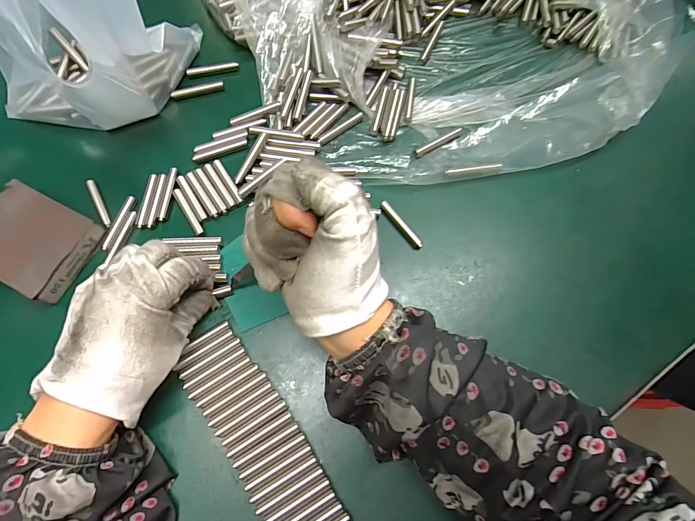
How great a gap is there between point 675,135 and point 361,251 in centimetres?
36.2

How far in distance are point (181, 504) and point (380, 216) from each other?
0.817 feet

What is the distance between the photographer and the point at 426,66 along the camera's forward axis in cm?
37.2

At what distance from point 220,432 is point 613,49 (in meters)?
0.477

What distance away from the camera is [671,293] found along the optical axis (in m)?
0.300

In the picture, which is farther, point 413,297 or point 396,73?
point 396,73

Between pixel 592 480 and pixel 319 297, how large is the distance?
0.161m

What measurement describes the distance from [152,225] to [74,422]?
15.7 centimetres

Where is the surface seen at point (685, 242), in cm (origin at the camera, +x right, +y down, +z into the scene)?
(27.5, -1.5, 31.2)

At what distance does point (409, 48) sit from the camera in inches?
14.90

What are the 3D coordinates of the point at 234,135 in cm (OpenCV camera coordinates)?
(-10.0, -11.1, 34.0)

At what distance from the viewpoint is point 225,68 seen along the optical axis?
0.368m

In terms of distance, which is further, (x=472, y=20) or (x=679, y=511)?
(x=472, y=20)

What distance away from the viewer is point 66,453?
0.669ft

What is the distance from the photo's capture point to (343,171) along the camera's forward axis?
1.079ft

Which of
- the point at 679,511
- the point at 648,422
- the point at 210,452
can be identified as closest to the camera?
the point at 679,511

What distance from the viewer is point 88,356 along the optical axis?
219 mm

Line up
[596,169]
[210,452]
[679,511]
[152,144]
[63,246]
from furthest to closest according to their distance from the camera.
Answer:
1. [152,144]
2. [596,169]
3. [63,246]
4. [210,452]
5. [679,511]

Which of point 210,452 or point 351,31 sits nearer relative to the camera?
point 210,452

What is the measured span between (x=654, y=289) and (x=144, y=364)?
0.374m

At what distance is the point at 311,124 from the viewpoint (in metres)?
0.341

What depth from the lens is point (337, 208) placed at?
0.577 feet

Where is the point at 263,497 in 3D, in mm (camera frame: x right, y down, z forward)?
(-54, 153, 248)
